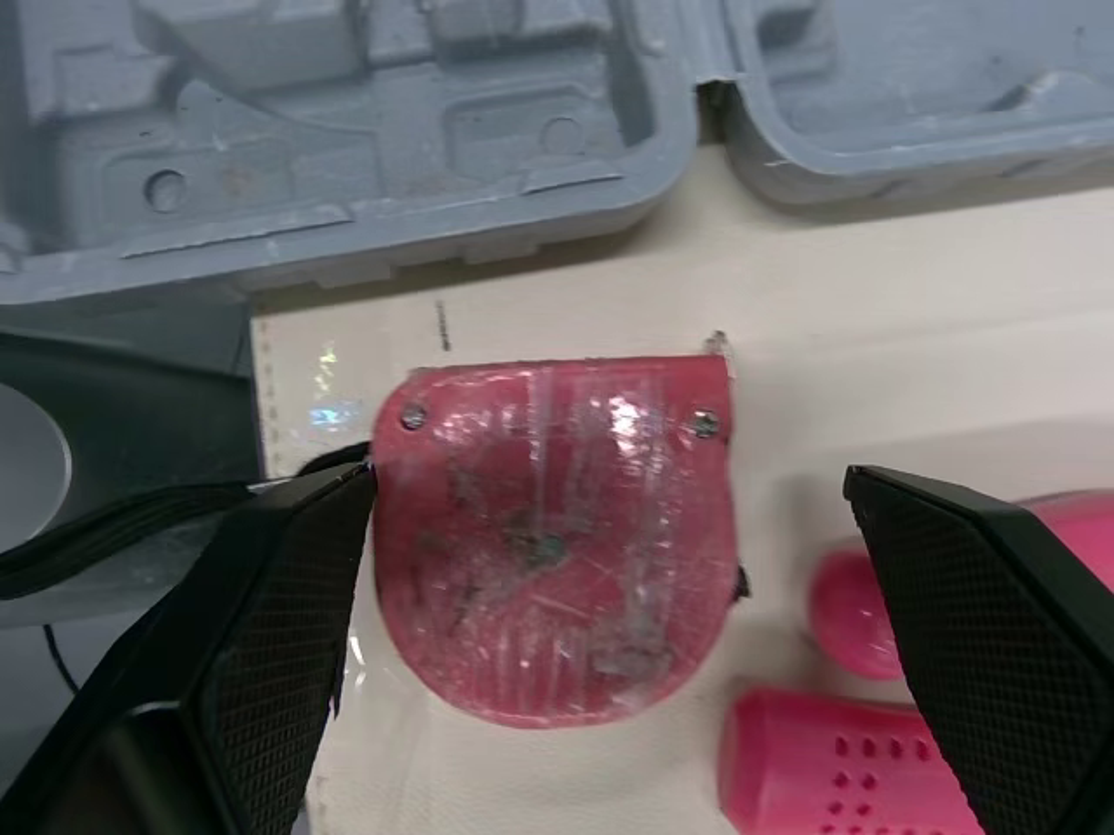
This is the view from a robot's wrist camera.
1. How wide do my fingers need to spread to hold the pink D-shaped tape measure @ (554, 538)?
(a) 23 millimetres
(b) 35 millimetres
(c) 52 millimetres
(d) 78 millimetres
c
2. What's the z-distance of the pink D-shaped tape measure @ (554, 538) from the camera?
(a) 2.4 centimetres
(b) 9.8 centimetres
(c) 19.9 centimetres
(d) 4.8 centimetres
b
